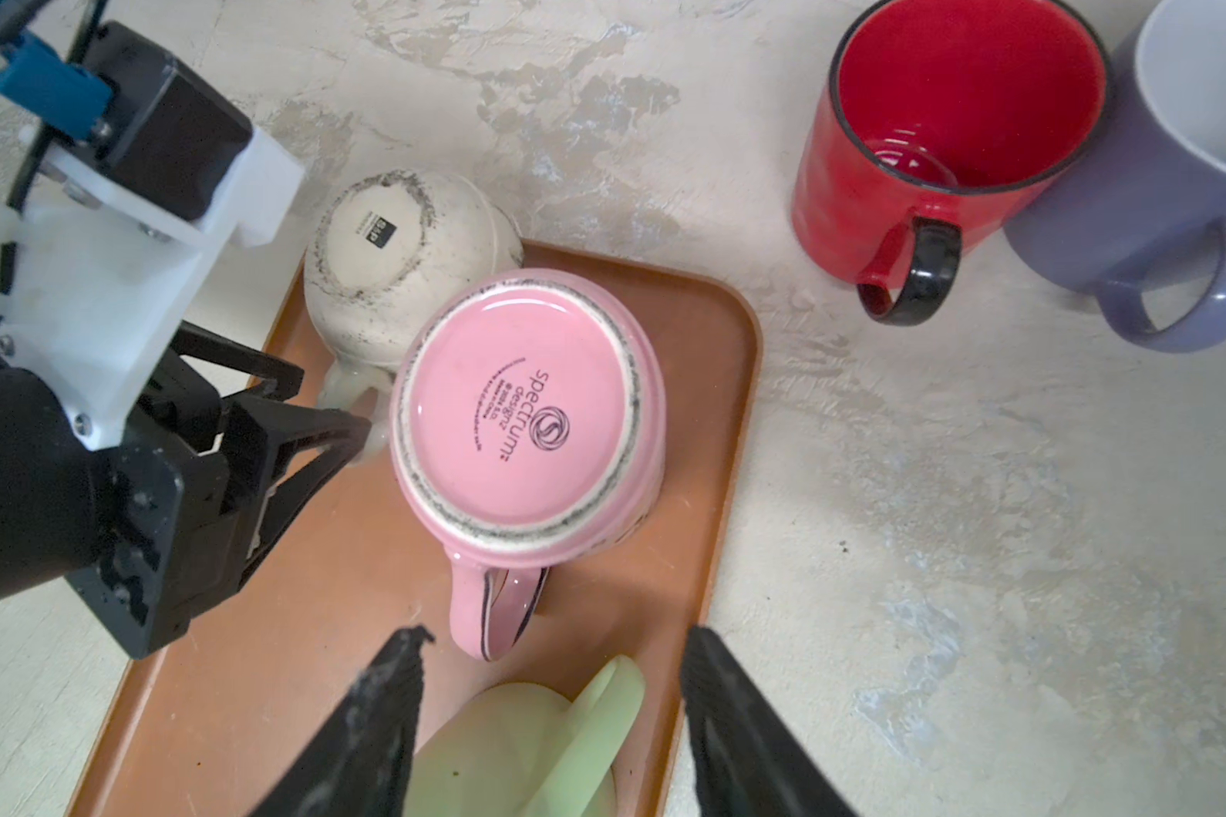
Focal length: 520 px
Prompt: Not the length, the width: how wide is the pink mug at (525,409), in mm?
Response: Approximately 79 millimeters.

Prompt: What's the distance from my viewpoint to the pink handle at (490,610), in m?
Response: Around 0.175 meters.

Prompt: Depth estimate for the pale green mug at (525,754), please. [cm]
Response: The pale green mug at (525,754) sits about 17.6 centimeters away.

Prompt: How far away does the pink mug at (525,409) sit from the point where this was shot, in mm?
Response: I'd estimate 155 millimeters.

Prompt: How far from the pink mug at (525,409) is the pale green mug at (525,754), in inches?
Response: Close to 4.5 inches.

